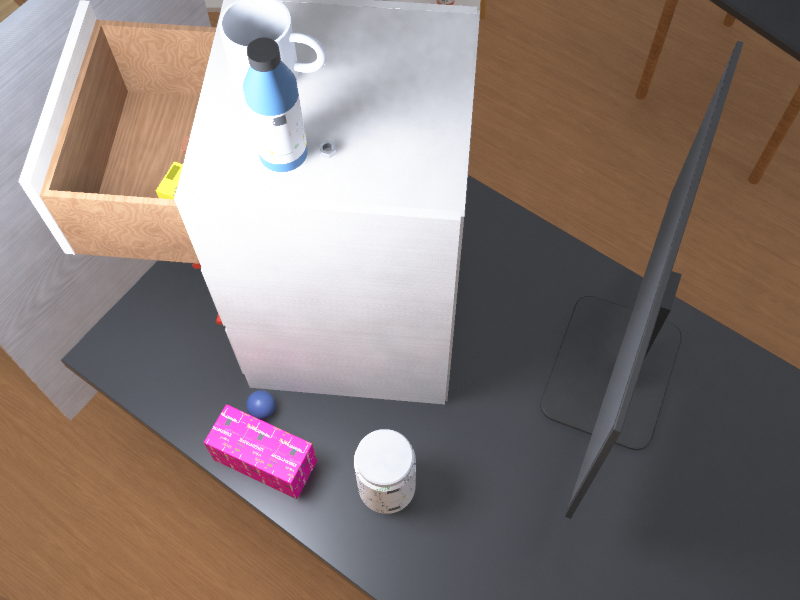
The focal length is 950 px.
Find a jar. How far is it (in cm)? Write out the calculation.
Position in the image: (385, 471)
Endpoints: (355, 471), (415, 471)
Size in the image = 415 − 355 = 60 px
True size ≈ 7.9 cm
Distance from the camera = focal length × true size ÷ size in the image = 950 × 7.9 ÷ 60 = 125.1 cm
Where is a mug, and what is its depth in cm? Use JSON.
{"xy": [260, 24], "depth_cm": 104.1}
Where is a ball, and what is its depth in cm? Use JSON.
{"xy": [260, 404], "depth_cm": 138.6}
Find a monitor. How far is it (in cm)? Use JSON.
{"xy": [607, 326], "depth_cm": 147.2}
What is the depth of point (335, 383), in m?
1.39
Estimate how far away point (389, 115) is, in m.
1.03
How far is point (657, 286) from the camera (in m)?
1.03
